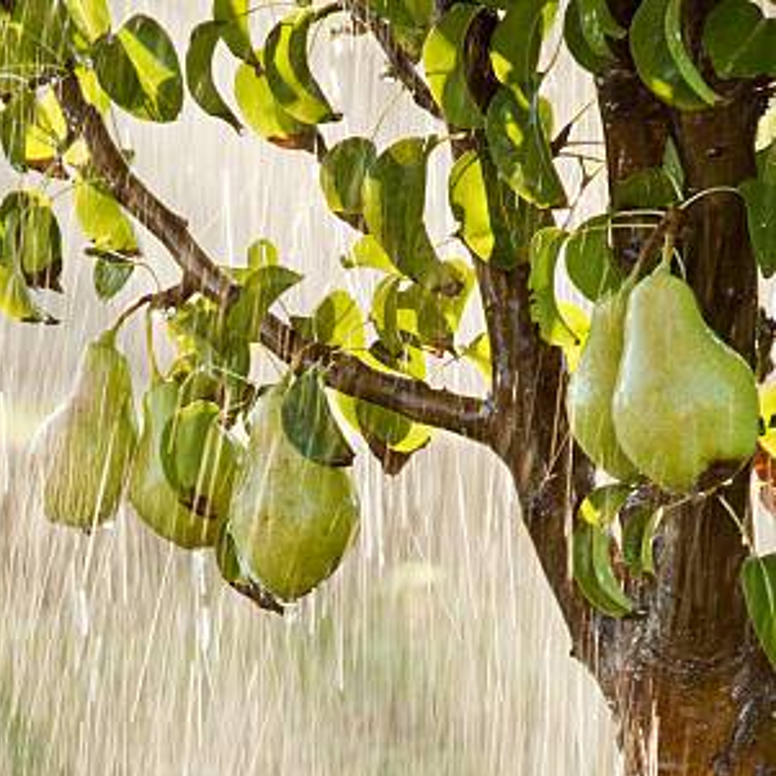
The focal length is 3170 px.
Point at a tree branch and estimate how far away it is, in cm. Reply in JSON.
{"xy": [271, 326], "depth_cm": 151.0}
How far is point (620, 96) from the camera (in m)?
1.479
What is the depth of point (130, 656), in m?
2.257
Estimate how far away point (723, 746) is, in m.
1.519
